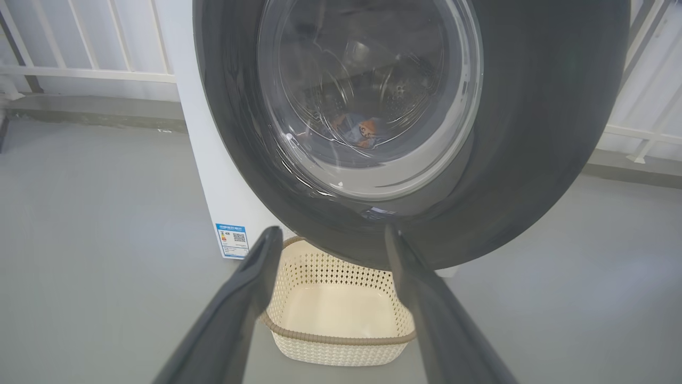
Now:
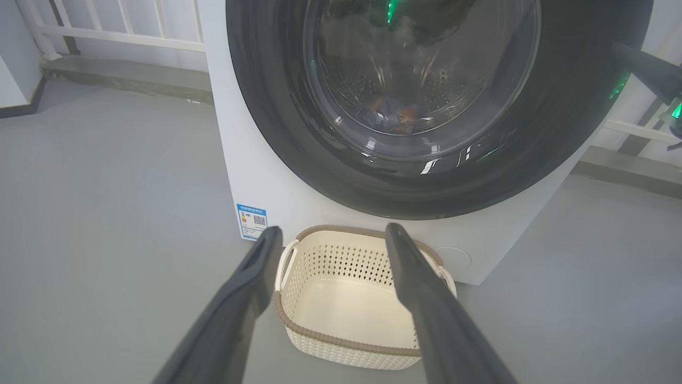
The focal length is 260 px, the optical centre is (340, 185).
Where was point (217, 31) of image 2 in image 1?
[187, 63]
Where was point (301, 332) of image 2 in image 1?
[288, 335]
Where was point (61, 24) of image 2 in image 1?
[22, 64]
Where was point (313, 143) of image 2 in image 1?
[283, 158]
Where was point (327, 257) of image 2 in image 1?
[308, 266]
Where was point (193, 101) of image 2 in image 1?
[164, 130]
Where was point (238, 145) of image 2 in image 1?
[213, 166]
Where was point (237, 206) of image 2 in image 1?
[216, 225]
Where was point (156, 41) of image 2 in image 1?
[123, 75]
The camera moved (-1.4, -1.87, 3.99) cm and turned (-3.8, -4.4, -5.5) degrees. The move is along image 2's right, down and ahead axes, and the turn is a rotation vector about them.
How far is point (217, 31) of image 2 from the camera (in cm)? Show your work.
In image 1: (187, 63)
Lens distortion: small
Without the rotation = (187, 63) rotated by (3.8, 4.4, 5.5) degrees = (221, 33)
Shift in x = 221 - 217 = 4 px, too small to triangulate
Depth by eye ≈ 36.4 cm
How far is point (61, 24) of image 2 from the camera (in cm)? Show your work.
In image 1: (22, 64)
Lens distortion: too large to triangulate
Depth by eye ≈ 128.2 cm
